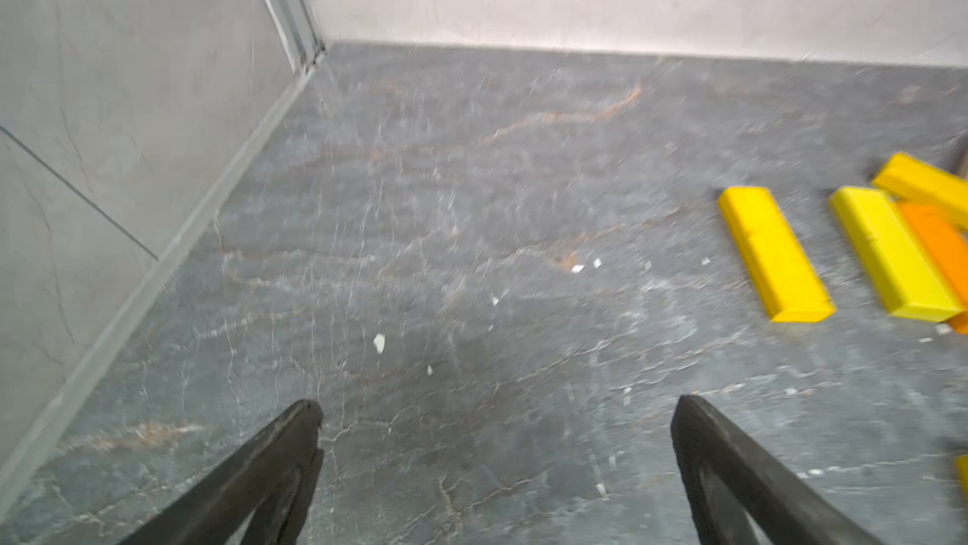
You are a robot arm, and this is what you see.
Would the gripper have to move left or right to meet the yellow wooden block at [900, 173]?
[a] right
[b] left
[a]
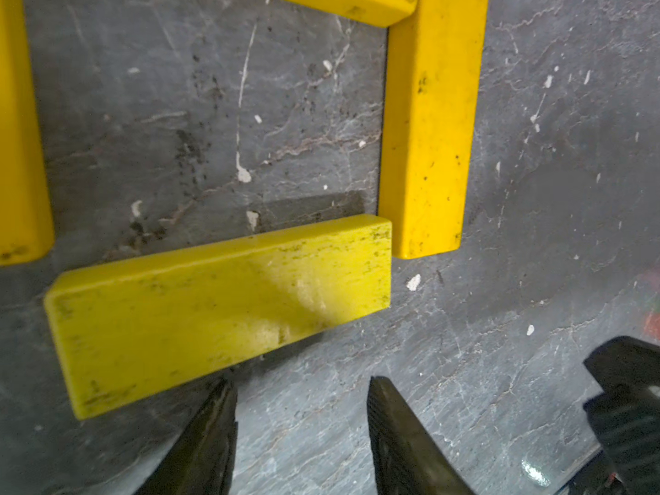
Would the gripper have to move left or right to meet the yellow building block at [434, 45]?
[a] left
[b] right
[b]
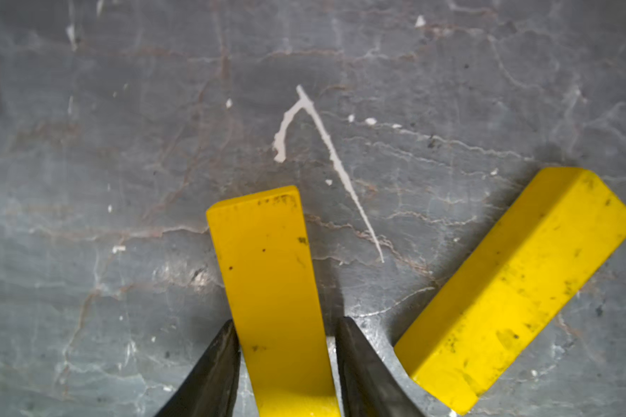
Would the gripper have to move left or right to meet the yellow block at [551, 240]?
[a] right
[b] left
[a]
